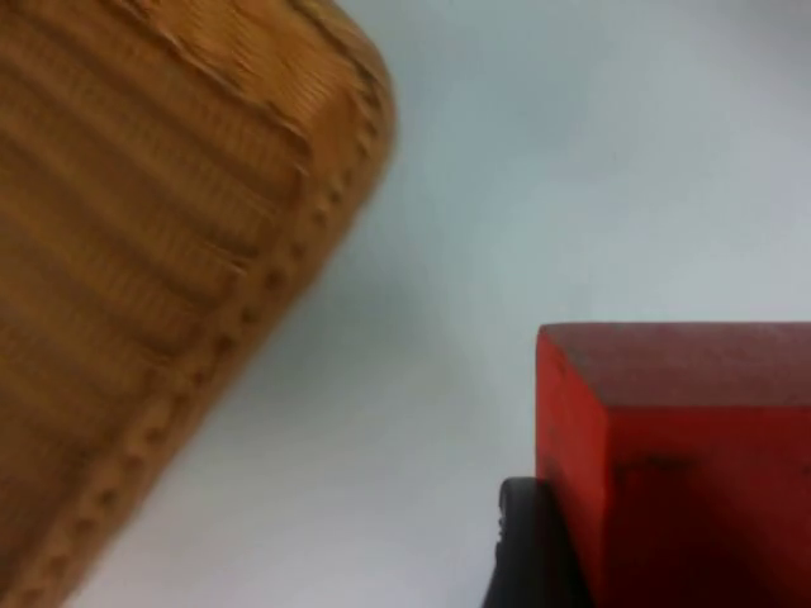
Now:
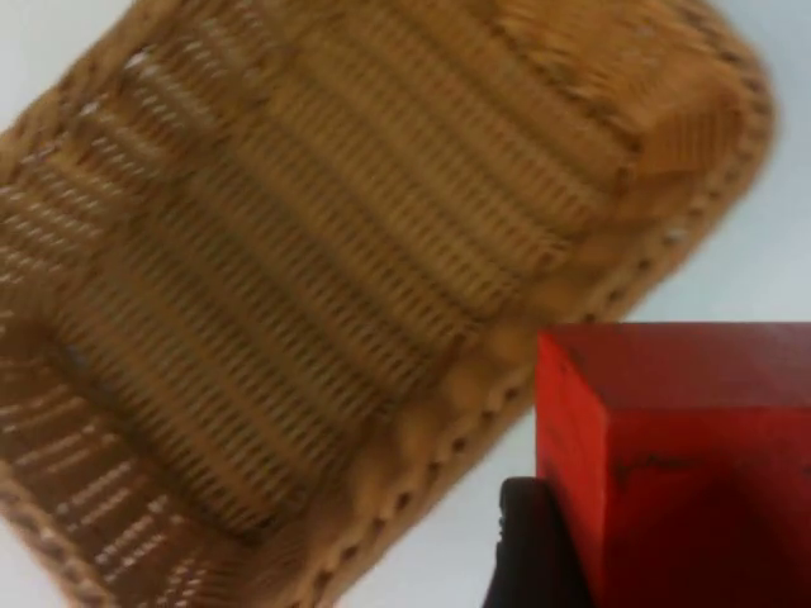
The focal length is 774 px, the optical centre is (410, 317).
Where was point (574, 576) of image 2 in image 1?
on the gripper
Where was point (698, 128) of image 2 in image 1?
[335, 125]
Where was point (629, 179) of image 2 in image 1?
[304, 183]
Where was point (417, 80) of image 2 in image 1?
[75, 104]
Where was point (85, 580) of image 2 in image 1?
out of view
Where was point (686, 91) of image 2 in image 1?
[318, 88]
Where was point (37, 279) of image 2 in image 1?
out of view
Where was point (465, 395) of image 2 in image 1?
[123, 444]
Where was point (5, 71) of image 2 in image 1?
out of view
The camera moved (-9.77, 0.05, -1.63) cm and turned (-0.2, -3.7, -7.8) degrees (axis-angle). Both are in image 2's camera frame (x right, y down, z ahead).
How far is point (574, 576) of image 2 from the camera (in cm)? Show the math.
In image 1: it moves with the camera, so can't triangulate
Depth ≈ 8.9 cm
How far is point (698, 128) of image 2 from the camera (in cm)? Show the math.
In image 1: (335, 125)
Lens distortion: small
With the camera's turn undone = (335, 125) rotated by (0.2, 3.7, 7.8) degrees = (412, 118)
Disparity in x = 412 - 698 = -286 px
Pixels from centre = 412 - 410 = 2 px
Depth = (focal length × move right - pixels from centre × move ahead) / disparity = (774 × (-9.77) - 2 × (-1.63)) / (-286) = (-7561.98 - (-3.26)) / (-286) = -7558.72 / (-286) = 26.4 cm
